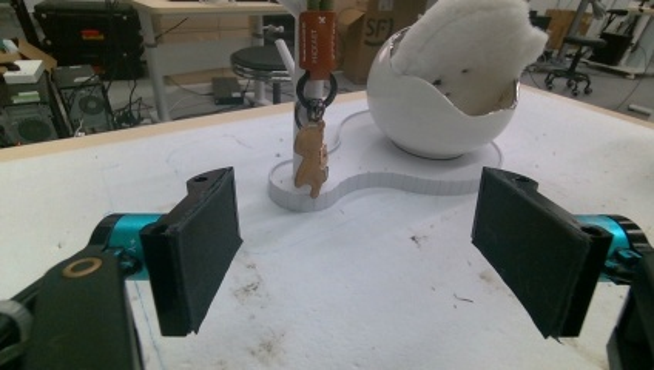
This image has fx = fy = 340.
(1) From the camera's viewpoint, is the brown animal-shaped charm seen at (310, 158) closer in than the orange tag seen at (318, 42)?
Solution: nope
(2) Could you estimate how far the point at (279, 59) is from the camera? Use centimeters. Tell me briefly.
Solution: Measured from the camera, the point at (279, 59) is 108.3cm away.
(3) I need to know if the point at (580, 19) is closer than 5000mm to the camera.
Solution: yep
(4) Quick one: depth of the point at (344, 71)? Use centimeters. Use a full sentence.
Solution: The camera sees the point at (344, 71) at a depth of 269.7cm.
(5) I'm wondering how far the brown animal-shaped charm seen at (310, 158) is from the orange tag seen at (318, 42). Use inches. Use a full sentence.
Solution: Measured point to point, the orange tag seen at (318, 42) and the brown animal-shaped charm seen at (310, 158) are 3.1in apart.
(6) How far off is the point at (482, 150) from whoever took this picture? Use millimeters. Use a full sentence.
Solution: The point at (482, 150) has a depth from the camera of 346mm.
